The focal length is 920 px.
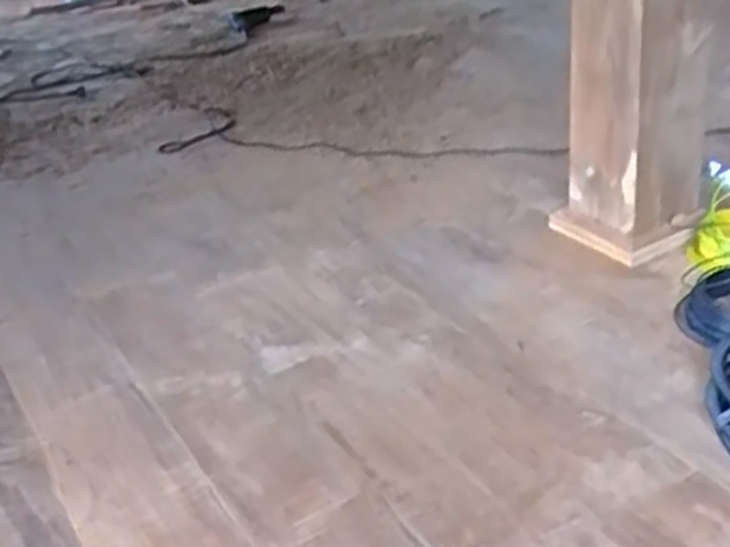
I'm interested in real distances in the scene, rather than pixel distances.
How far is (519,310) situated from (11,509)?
79.2 cm

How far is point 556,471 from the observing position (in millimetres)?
1145

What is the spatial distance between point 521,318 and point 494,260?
192 millimetres

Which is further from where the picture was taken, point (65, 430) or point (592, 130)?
point (592, 130)

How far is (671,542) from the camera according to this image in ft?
3.411

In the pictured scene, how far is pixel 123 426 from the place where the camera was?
132.7cm

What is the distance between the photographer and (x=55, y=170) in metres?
2.101

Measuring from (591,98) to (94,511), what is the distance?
3.258 ft

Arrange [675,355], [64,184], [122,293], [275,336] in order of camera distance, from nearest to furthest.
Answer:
[675,355] → [275,336] → [122,293] → [64,184]

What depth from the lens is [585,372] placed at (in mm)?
1317

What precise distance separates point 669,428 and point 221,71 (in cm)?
180.1

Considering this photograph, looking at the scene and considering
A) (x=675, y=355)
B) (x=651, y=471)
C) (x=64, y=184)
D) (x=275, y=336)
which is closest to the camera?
(x=651, y=471)

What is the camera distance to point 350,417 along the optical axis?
1299 mm

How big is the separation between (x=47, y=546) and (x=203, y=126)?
1.299 meters

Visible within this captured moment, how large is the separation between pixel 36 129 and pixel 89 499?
1.420 metres

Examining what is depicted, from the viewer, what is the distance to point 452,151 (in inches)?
79.71

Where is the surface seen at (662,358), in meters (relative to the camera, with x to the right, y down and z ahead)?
(0.431, 0.123, 1.312)

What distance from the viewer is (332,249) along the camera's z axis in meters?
1.635

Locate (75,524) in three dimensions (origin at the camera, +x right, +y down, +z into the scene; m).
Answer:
(-0.357, 0.310, 1.150)

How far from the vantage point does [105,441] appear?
1.298m

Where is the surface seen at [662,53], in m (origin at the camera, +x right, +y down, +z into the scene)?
(0.463, -0.343, 1.406)

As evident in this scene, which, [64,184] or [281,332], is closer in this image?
[281,332]

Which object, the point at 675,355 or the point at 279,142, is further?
the point at 279,142
